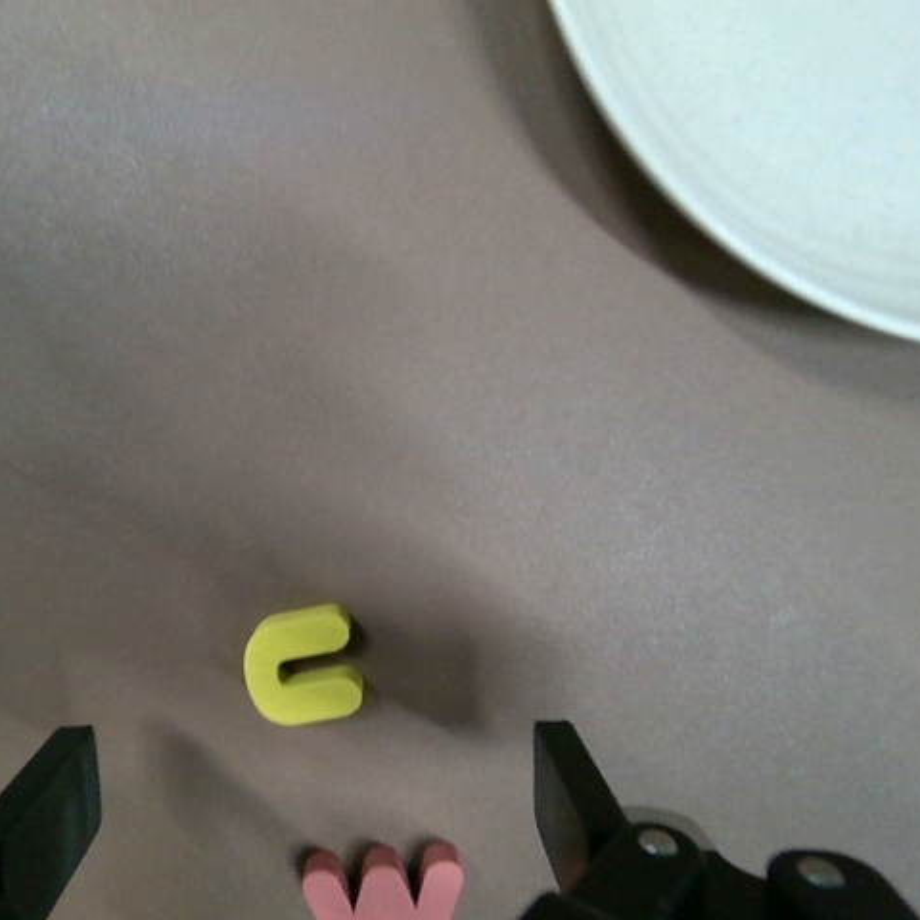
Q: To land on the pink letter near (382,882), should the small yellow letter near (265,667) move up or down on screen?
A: down
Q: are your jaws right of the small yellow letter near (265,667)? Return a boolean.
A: True
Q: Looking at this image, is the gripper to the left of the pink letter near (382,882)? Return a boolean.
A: True
